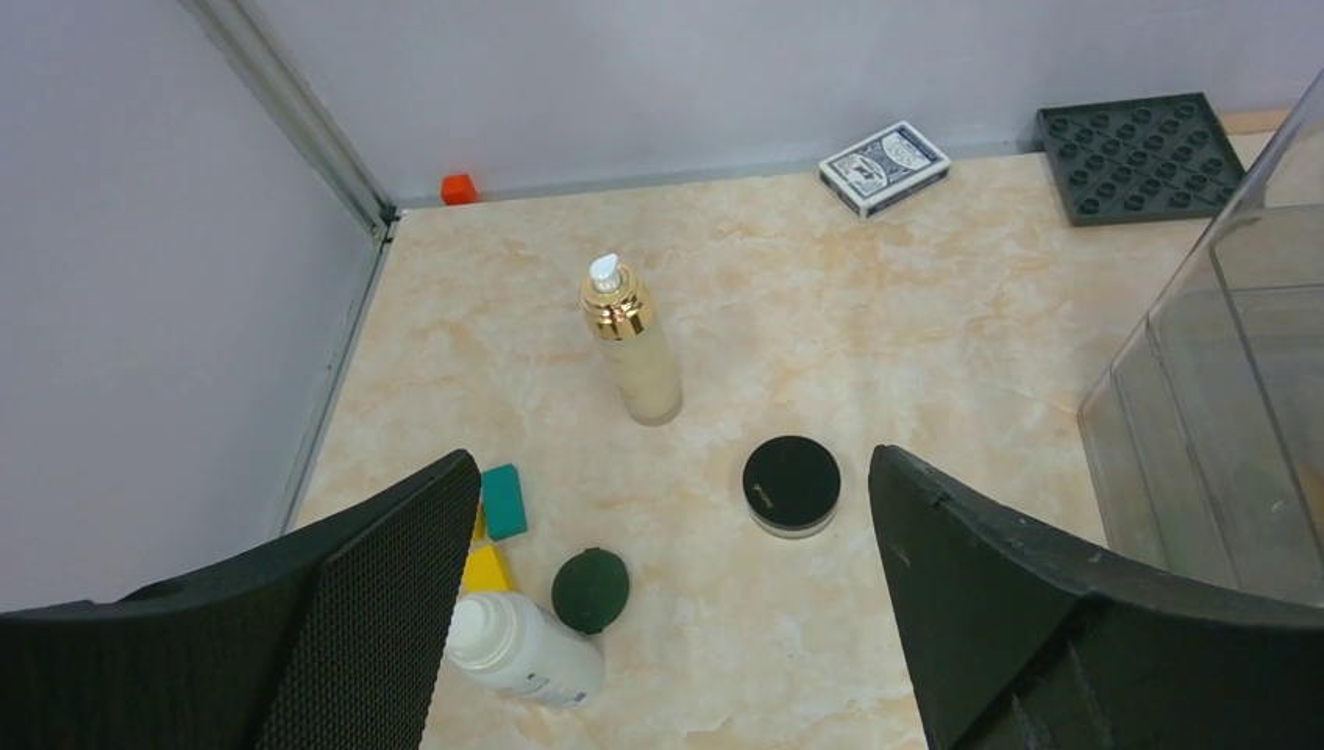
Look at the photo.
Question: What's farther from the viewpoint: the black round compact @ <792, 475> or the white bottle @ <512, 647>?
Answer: The black round compact

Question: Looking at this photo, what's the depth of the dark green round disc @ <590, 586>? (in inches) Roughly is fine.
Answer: 17 inches

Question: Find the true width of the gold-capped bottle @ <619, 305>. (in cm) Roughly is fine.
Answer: 4 centimetres

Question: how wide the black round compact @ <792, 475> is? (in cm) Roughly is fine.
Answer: 6 centimetres

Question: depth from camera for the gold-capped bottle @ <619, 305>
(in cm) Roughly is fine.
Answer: 39 centimetres

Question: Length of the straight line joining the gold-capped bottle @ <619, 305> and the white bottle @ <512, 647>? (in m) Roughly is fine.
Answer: 0.19 metres

